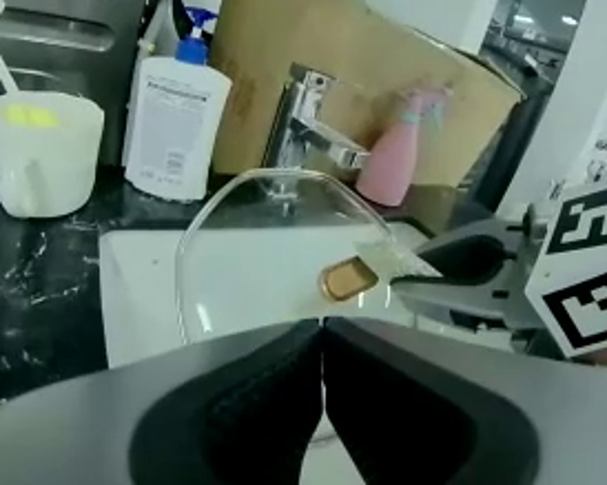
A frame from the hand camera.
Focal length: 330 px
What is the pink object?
a spray bottle

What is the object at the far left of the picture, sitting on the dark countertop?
It is a white cup-like container with a yellow patch near its top.

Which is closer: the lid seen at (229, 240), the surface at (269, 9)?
The lid seen at (229, 240).

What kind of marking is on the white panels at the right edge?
black blocky marker patterns

